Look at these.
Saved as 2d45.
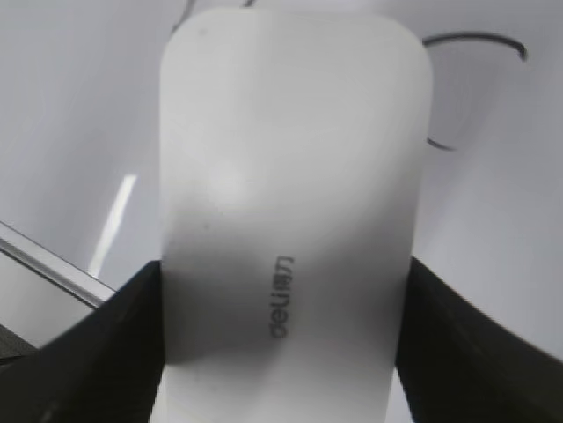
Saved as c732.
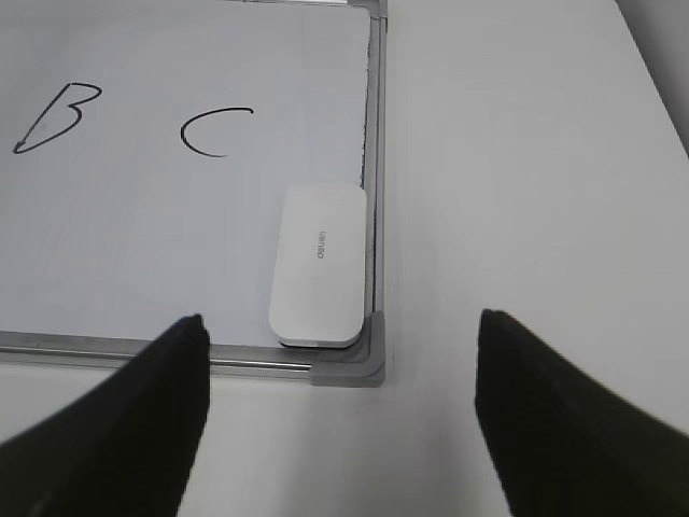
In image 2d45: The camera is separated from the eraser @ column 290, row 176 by 10.6 cm.
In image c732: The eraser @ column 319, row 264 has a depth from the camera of 35.4 cm.
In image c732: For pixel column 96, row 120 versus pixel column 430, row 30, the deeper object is pixel column 430, row 30.
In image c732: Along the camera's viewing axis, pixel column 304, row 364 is 33.5 cm out.
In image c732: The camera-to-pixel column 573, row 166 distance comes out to 46.0 cm.
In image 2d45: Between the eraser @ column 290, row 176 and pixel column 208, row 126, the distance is 2.3 cm.
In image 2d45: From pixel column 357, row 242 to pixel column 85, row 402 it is 6.8 cm.
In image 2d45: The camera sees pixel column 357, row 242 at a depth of 10.9 cm.
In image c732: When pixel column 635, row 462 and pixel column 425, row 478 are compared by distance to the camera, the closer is pixel column 635, row 462.
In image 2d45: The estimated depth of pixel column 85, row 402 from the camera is 6.4 cm.
